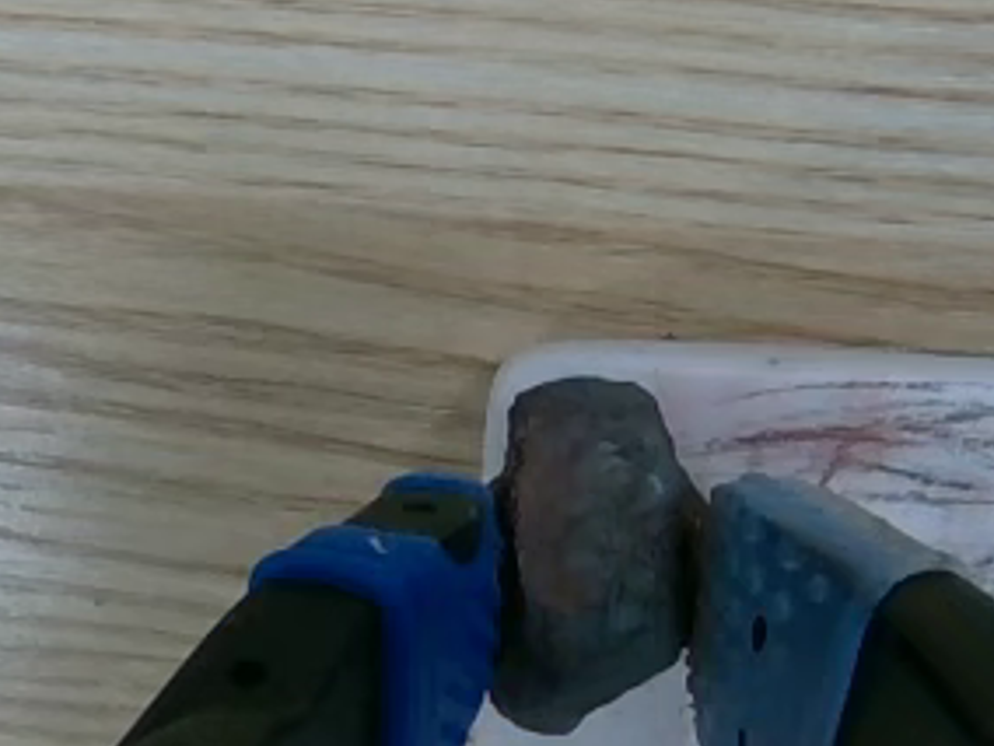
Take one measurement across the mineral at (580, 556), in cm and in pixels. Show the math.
Real span: about 1.9 cm
Edge pixels: (508, 555), (693, 558)
Span in pixels = sqrt((693 - 508)^2 + (558 - 555)^2) = 185 px
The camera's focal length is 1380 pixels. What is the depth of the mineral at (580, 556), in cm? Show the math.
Distance from the camera = focal length * real span / span in pixels = 1380 * 1.9 / 185 = 14.2 cm
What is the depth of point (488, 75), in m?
0.12
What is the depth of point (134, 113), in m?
0.12
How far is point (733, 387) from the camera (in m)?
0.12
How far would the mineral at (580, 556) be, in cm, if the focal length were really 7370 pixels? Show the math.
Distance from the camera = focal length * real span / span in pixels = 7370 * 1.9 / 185 = 75.7 cm
